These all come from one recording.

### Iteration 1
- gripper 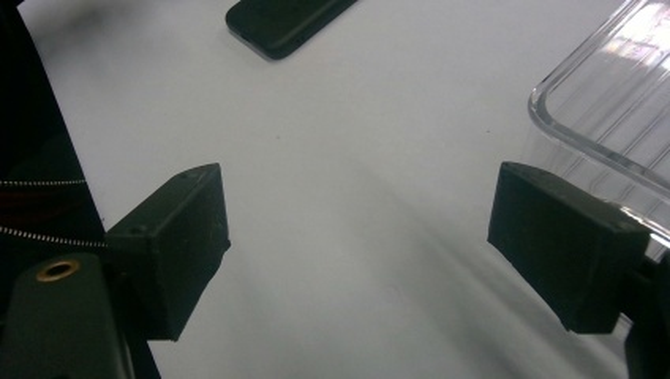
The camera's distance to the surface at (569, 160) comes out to 14.3 centimeters.

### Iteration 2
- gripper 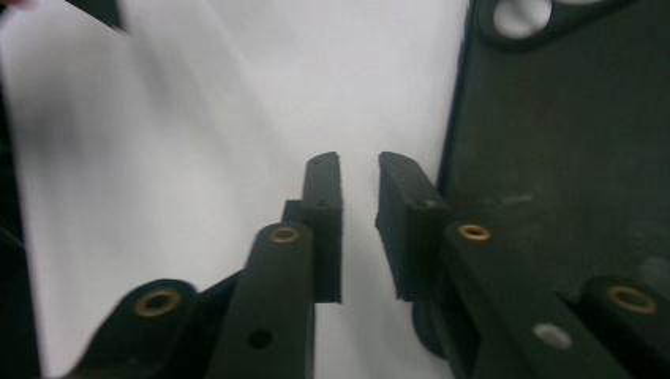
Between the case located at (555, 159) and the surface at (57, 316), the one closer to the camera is the case located at (555, 159).
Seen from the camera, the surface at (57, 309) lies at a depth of 18.0 centimeters.
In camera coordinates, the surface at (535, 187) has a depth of 10.1 centimeters.

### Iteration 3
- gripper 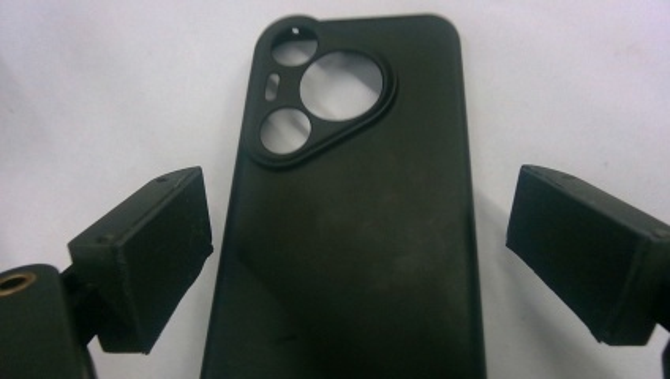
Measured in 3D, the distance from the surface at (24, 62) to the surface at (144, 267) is 16.6 centimeters.
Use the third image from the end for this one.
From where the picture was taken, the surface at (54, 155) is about 27.9 centimeters away.
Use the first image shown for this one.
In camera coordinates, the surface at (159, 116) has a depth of 24.2 centimeters.

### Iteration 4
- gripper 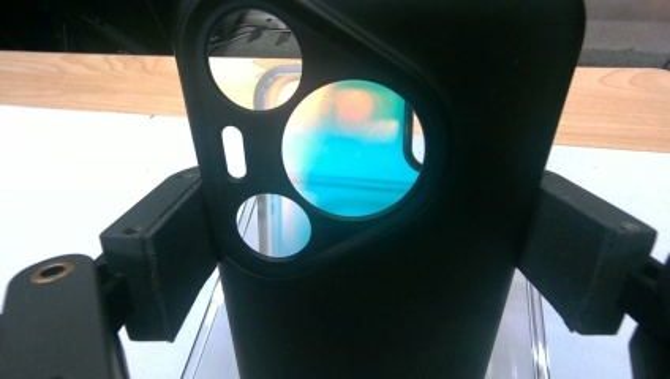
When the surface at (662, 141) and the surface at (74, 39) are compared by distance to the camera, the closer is the surface at (662, 141).
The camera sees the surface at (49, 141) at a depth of 27.9 centimeters.
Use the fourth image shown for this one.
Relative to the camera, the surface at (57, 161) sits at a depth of 26.4 centimeters.
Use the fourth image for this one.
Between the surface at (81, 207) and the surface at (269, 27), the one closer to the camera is the surface at (81, 207).
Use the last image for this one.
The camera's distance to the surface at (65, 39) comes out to 118.9 centimeters.
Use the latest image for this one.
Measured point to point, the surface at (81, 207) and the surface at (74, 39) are 132.9 centimeters apart.
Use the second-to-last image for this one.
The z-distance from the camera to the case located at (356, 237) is 9.8 centimeters.
